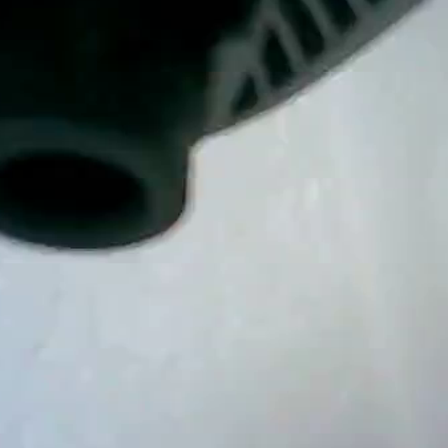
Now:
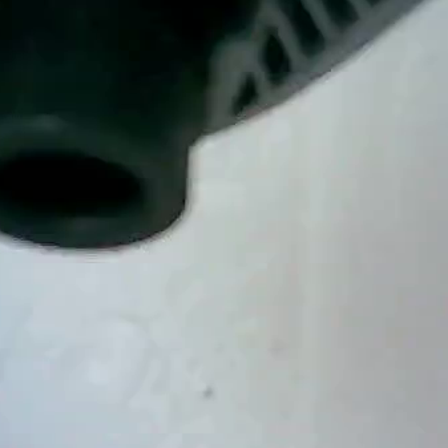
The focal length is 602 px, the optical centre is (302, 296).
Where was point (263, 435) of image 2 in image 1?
[249, 363]
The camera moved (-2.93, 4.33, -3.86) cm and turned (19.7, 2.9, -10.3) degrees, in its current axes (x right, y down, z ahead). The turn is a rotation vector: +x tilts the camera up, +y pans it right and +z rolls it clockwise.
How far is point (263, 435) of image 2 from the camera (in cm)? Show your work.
In image 1: (249, 363)
Lens distortion: small
Without the rotation = (249, 363) rotated by (-19.7, -2.9, 10.3) degrees = (178, 575)
Disparity in y = 575 - 435 = 140 px
Pixels from centre = 575 - 296 = 279 px
Depth = (focal length · move down - pixels from centre · move ahead) / disparity = (602 · 4.33 - 279 · (-3.86)) / 140 = (2606.66 - (-1076.94)) / 140 = 3683.6 / 140 = 26.3 cm
